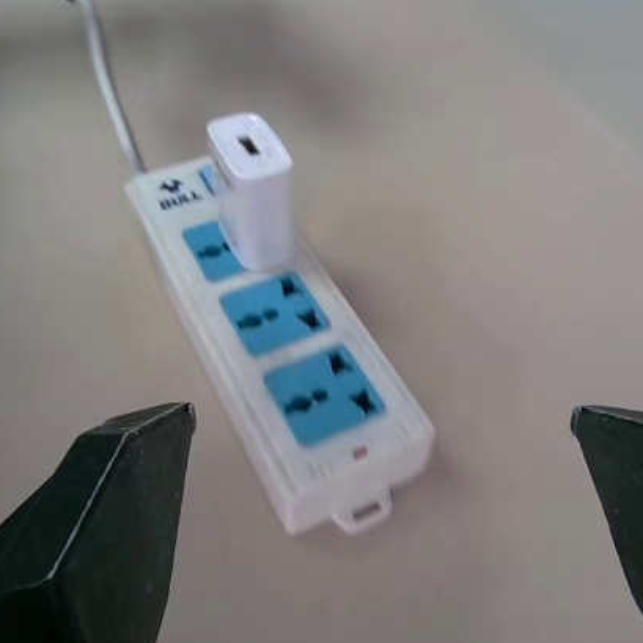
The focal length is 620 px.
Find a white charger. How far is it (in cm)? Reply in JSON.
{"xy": [252, 157], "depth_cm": 22.1}
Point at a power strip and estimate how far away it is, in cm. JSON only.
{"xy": [329, 422], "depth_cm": 21.2}
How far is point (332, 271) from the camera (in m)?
0.298
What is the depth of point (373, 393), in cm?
22.0
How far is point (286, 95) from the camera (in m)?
0.383
